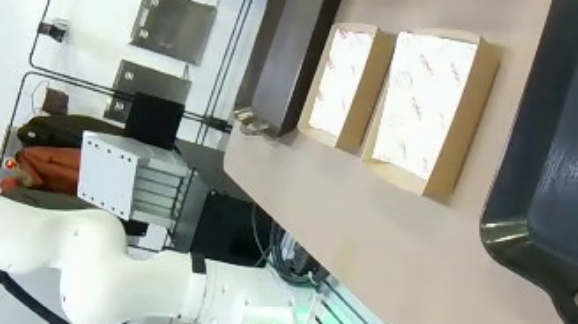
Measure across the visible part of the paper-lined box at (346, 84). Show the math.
True span ≈ 14.6 cm
Edges: (326, 144), (367, 27)
Apparent span = √((367 - 326)² + (144 - 27)²) = 124 px
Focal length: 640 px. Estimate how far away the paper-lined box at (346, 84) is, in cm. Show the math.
Distance from the camera = focal length × true span / apparent span = 640 × 14.6 / 124 = 75.4 cm
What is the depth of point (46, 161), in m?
3.757
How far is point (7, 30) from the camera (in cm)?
370.7
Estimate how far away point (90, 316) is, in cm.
91.8
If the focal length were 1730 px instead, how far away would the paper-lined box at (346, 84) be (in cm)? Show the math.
Distance from the camera = focal length × true span / apparent span = 1730 × 14.6 / 124 = 203.7 cm
